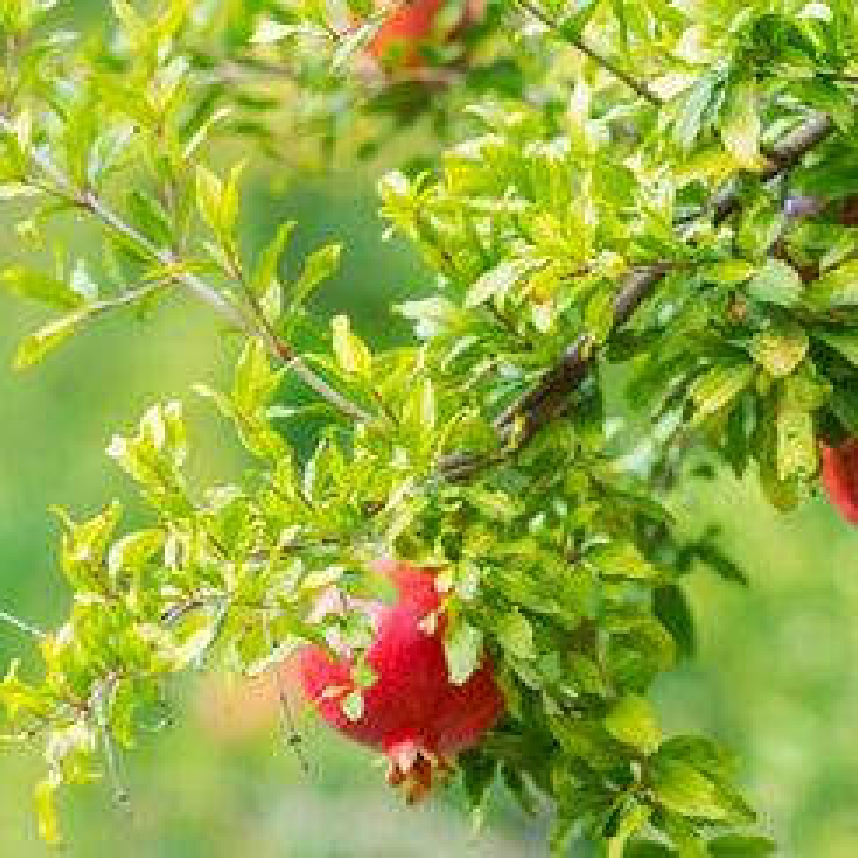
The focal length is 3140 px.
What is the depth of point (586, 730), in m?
1.36
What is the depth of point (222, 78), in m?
1.82
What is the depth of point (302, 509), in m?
1.26
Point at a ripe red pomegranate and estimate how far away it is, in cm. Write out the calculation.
Location: (404, 684)
Edges: (372, 565), (446, 779)
Size in pixels = sqrt((446 - 372)^2 + (779 - 565)^2) = 226 px
Actual size ≈ 9.5 cm
Depth = focal length * actual size / size in pixels = 3140 * 9.5 / 226 = 132.0 cm
